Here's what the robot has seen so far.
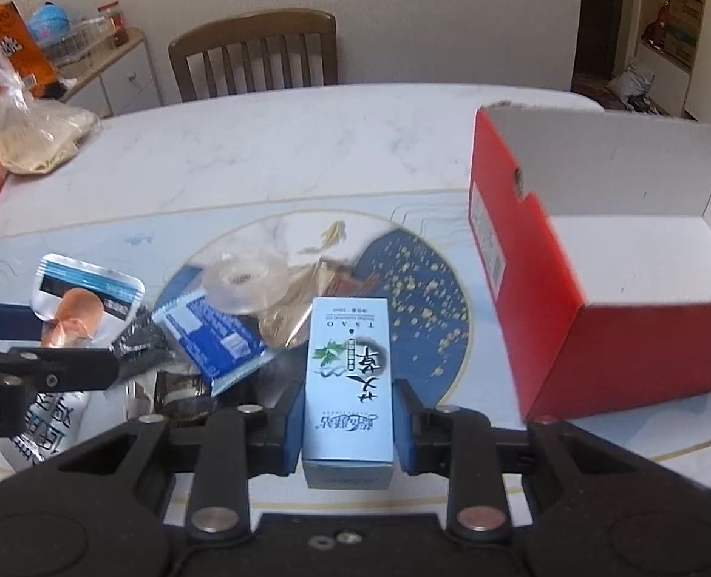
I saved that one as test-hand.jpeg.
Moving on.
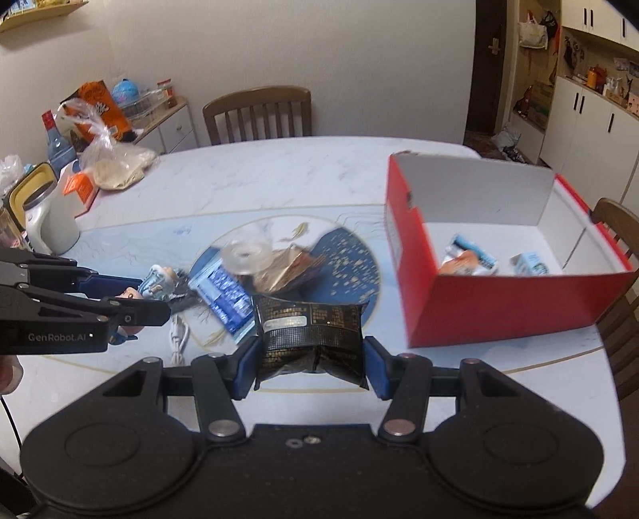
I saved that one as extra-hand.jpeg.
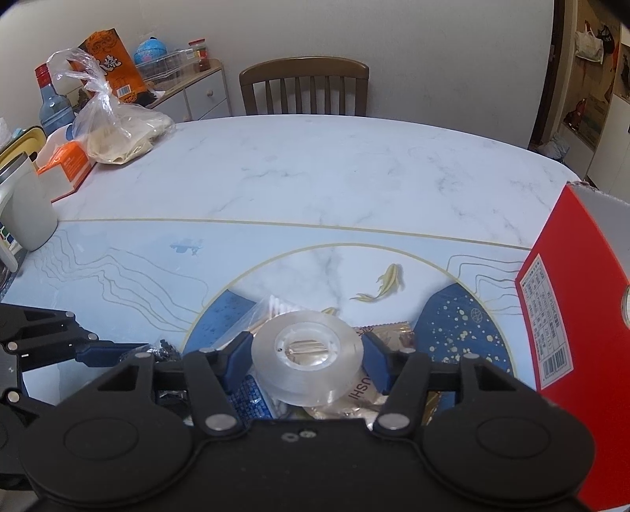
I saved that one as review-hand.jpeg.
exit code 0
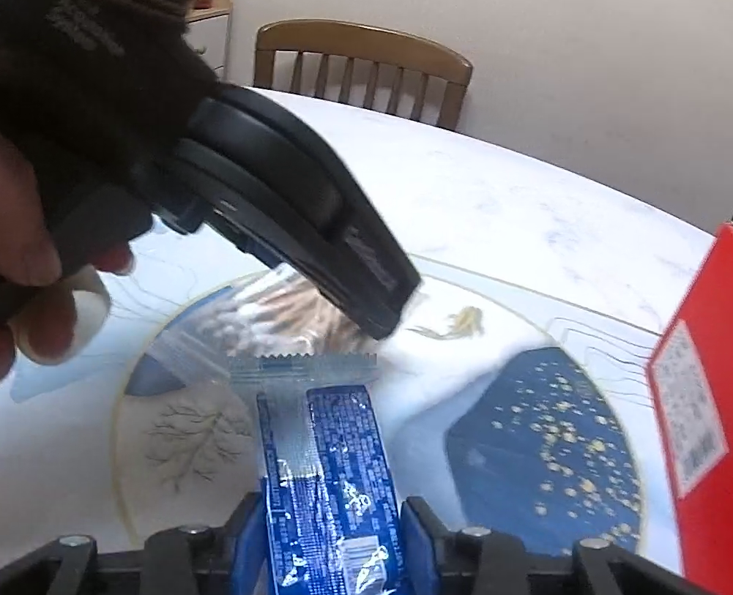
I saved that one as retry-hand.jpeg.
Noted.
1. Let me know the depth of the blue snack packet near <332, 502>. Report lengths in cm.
12.8
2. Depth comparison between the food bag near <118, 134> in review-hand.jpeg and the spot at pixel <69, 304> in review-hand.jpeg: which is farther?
food bag near <118, 134> in review-hand.jpeg
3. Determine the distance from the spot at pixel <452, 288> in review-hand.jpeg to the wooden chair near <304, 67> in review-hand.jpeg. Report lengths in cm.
92.1
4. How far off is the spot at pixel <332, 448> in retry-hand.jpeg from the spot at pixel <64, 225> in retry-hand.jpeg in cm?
8.8
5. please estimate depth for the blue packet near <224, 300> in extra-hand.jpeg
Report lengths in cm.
29.5
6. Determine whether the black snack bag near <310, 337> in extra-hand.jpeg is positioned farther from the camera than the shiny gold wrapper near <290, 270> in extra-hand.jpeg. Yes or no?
No.
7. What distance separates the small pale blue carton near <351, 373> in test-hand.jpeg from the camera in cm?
13.6
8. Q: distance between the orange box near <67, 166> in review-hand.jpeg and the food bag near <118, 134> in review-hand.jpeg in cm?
10.7
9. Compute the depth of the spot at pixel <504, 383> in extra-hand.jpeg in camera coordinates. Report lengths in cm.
7.1
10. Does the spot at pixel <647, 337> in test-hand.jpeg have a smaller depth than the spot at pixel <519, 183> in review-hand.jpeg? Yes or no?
Yes.
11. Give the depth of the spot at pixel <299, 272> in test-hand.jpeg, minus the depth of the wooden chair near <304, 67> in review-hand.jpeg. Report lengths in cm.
-50.3
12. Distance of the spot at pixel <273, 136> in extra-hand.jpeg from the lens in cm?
117.0
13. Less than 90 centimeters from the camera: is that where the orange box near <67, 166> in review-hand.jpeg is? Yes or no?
Yes.
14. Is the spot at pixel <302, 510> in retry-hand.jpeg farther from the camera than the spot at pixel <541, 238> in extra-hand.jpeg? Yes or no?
No.
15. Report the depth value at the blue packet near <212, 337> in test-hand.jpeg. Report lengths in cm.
25.5
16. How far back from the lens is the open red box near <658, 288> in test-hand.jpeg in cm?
31.2
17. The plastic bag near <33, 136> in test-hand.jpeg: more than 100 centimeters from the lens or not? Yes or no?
No.
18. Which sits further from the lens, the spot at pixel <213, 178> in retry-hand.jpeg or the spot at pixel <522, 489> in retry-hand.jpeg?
spot at pixel <522, 489> in retry-hand.jpeg
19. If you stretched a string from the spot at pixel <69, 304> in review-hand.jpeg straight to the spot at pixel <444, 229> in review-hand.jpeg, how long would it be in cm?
37.9
